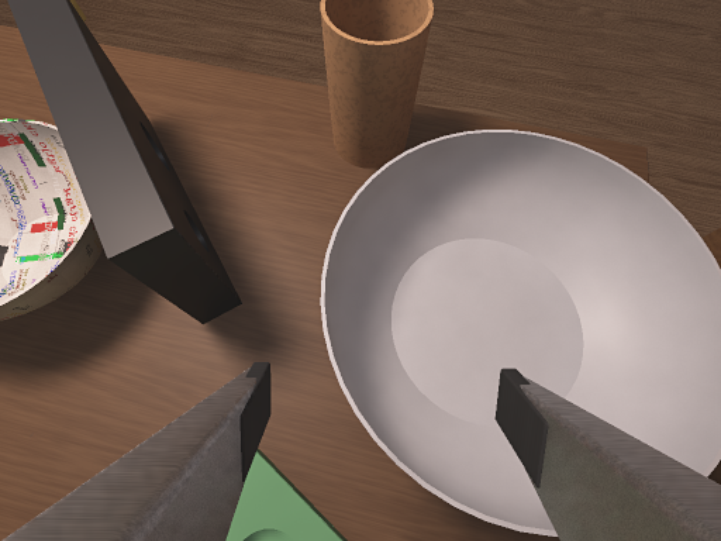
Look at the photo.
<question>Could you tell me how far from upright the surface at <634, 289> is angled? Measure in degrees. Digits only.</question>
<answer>38</answer>
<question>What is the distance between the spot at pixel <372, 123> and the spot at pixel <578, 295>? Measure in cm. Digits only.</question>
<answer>18.5</answer>
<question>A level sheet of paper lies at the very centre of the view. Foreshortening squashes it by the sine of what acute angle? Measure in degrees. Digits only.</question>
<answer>67</answer>
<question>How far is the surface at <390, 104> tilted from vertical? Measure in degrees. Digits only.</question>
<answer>1</answer>
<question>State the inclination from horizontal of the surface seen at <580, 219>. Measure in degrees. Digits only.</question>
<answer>54</answer>
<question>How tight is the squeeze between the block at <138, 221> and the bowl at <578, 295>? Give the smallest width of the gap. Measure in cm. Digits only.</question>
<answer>6.2</answer>
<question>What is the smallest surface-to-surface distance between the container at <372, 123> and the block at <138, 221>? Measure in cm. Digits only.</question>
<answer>12.1</answer>
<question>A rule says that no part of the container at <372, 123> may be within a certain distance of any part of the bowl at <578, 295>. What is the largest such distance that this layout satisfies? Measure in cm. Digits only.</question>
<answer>4.1</answer>
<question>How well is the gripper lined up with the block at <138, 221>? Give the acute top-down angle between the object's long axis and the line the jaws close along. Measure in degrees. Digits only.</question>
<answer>58</answer>
